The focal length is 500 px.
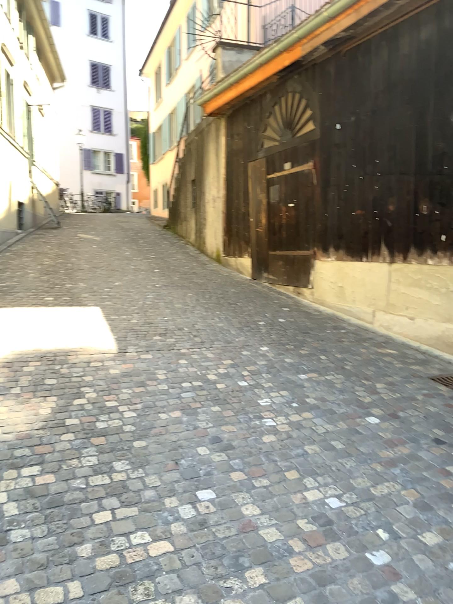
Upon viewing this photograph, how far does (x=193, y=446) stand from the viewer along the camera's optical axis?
313 centimetres

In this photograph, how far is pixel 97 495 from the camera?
2576 millimetres

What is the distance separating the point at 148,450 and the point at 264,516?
873 mm

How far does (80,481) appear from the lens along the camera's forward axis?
8.81 ft

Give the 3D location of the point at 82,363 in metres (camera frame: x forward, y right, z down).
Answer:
(4.38, -1.26, 0.55)

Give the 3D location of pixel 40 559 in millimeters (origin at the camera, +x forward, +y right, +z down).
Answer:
(2129, -793, 1097)

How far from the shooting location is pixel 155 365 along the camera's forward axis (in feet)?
14.6

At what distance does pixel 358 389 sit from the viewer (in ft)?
13.8

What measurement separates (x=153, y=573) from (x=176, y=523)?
1.09 ft

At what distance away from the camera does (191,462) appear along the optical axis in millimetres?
2934

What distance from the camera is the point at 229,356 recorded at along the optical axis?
4.85 m

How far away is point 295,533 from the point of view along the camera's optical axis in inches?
93.7

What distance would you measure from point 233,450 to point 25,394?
1.64m

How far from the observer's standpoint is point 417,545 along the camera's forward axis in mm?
2348

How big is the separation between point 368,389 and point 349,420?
2.18ft

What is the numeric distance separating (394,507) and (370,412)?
1177 mm

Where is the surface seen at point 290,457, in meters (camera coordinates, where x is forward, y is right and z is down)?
(3.06, 0.38, 0.96)
